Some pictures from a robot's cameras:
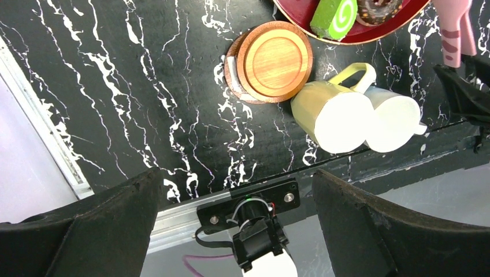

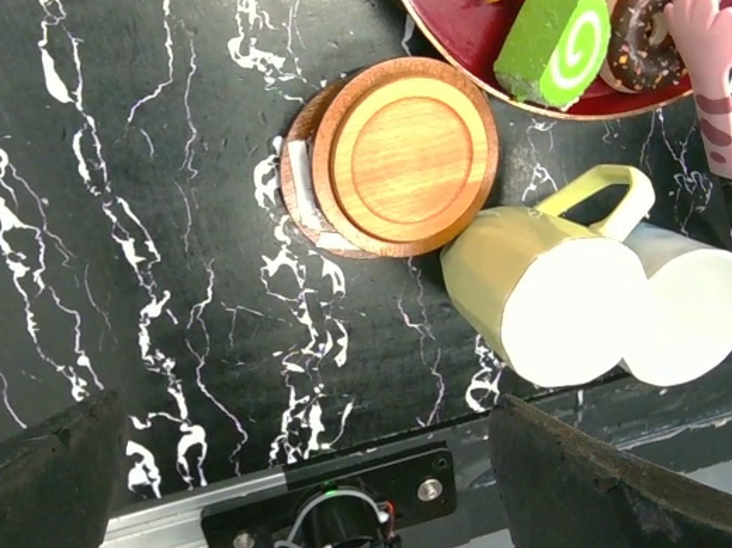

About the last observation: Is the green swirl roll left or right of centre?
right

